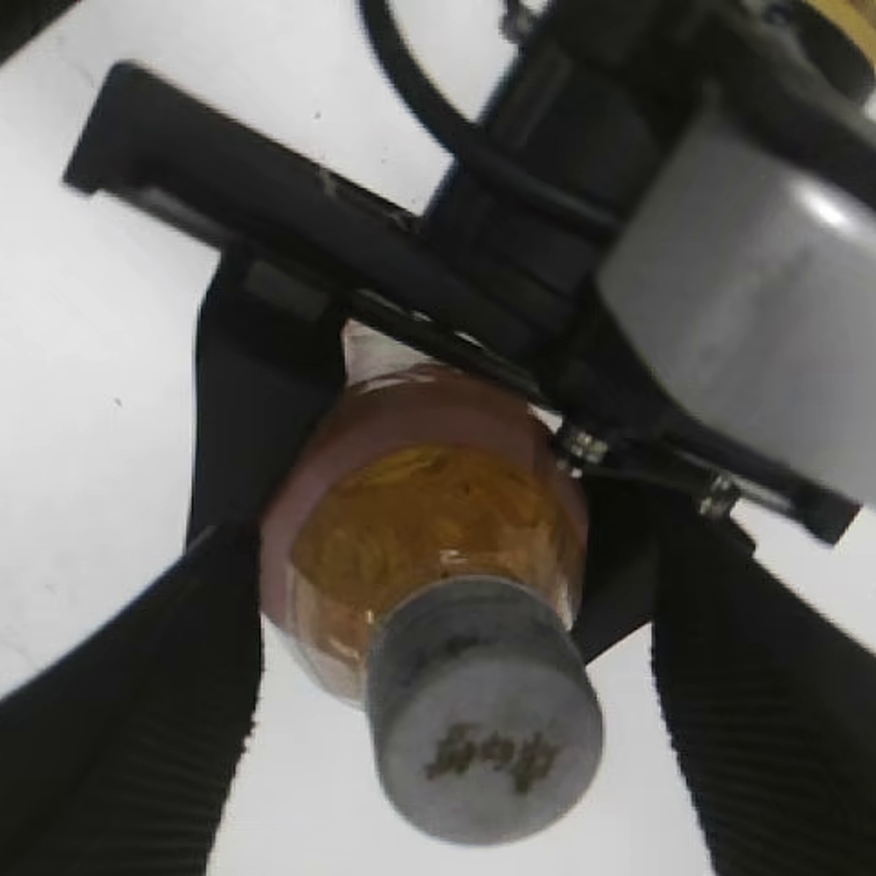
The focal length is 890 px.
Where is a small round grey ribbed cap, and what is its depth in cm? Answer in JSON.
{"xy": [482, 707], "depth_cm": 10.5}
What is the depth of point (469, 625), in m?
0.11
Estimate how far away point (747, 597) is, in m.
0.10
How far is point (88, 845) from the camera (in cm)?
6.7
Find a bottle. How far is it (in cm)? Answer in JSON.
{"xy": [426, 524], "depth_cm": 13.3}
